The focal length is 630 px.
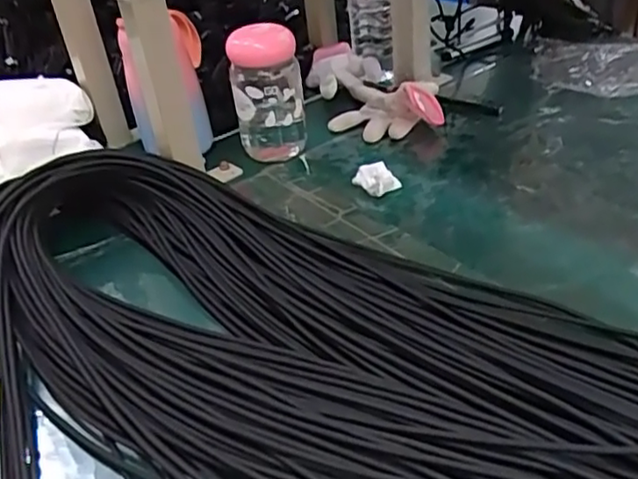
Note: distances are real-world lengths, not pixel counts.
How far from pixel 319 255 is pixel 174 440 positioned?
0.600ft

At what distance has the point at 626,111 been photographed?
0.727m

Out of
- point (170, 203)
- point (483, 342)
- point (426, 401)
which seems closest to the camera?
point (426, 401)

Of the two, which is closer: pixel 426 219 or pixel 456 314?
pixel 456 314

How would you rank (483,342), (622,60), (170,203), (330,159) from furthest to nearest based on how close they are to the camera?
(622,60) > (330,159) > (170,203) > (483,342)

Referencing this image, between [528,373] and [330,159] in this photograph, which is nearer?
[528,373]

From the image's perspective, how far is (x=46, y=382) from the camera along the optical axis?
0.435 meters

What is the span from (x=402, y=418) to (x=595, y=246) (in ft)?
0.880

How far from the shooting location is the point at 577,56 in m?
0.835

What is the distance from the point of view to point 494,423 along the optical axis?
338mm

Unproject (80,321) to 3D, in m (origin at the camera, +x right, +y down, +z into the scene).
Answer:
(-0.167, 0.057, 0.448)

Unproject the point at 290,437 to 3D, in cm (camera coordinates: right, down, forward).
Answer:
(-1.6, 11.1, 35.5)

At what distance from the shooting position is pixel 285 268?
1.568 feet

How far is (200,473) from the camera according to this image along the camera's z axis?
1.164 ft

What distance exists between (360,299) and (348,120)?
337 millimetres

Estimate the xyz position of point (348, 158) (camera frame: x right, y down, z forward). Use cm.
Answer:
(3.2, -8.6, 66.6)

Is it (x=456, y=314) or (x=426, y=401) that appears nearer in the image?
(x=426, y=401)

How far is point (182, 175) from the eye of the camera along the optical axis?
0.569 metres

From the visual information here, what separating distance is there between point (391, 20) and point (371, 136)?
0.607 feet

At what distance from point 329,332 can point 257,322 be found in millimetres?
59

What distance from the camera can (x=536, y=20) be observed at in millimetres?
1063

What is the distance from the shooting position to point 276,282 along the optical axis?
46.8 centimetres

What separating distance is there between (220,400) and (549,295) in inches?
9.78
